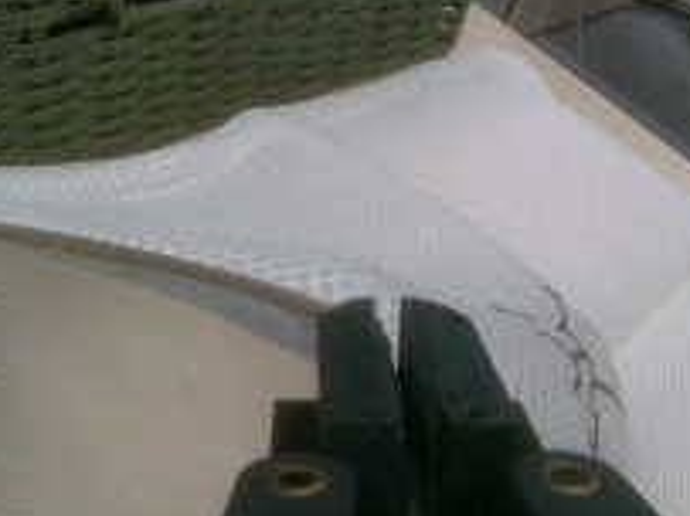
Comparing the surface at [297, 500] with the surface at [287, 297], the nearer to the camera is the surface at [297, 500].
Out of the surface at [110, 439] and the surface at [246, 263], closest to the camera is the surface at [246, 263].
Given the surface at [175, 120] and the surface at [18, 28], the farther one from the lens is the surface at [175, 120].
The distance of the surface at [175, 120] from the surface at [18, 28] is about 92 mm.
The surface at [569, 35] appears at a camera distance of 2023 mm.
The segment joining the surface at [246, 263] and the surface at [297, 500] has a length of 97 mm.
